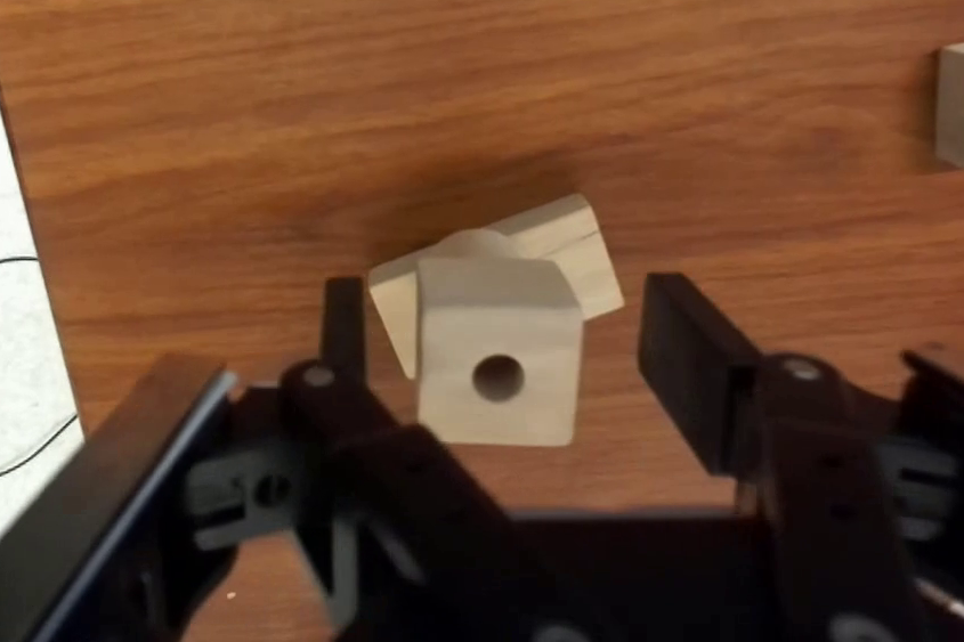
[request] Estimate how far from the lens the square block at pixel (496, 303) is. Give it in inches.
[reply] 6.1
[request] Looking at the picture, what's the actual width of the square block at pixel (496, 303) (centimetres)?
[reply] 3.0
